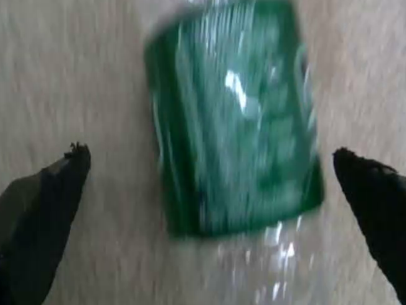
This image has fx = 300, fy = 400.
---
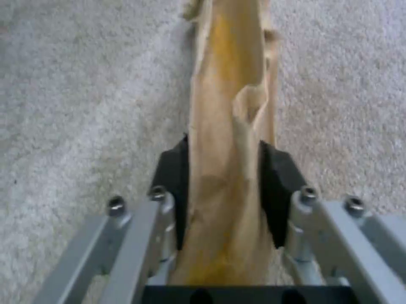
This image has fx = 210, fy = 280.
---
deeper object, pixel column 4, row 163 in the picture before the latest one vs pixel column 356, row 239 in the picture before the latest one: pixel column 356, row 239 in the picture before the latest one
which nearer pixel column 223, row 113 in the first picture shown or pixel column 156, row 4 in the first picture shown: pixel column 223, row 113 in the first picture shown
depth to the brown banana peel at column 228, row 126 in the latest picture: 12.7 centimeters
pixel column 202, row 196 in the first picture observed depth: 10.3 centimeters
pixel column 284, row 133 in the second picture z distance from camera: 14.7 centimeters
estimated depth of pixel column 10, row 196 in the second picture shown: 11.4 centimeters
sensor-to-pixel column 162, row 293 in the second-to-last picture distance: 13.1 centimeters
